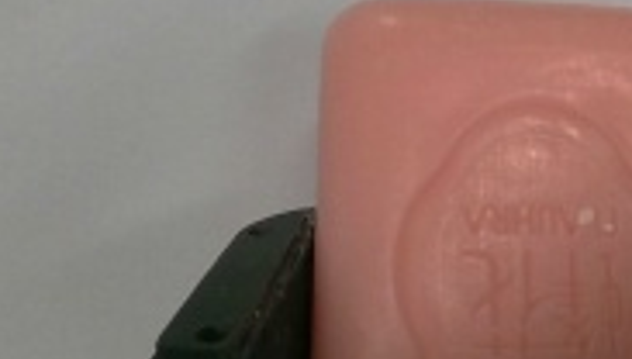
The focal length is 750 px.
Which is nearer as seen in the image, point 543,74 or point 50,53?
point 543,74

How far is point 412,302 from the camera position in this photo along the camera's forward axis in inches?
2.91

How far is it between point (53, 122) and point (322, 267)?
0.06 m

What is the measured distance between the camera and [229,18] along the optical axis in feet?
0.42

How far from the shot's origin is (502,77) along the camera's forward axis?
0.08m

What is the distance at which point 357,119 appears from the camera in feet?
0.26

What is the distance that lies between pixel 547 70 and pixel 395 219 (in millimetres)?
23

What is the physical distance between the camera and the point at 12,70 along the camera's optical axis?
0.420 feet

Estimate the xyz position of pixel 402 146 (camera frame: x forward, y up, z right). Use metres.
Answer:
(0.078, 0.003, 0.009)

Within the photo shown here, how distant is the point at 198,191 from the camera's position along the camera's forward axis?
11.9 cm

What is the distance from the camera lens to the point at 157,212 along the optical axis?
119 millimetres

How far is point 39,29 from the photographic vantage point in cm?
13.0

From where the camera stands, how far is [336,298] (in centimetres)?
7.8

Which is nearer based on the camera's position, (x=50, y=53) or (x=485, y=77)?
(x=485, y=77)

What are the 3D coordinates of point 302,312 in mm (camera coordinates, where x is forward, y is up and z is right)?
(81, -14, -1)

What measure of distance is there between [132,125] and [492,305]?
7.1cm

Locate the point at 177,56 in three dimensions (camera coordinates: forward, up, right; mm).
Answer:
(126, 19, -21)

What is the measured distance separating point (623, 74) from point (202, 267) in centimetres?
6.7

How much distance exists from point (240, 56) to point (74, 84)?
26mm

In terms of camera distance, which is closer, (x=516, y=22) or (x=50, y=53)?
(x=516, y=22)
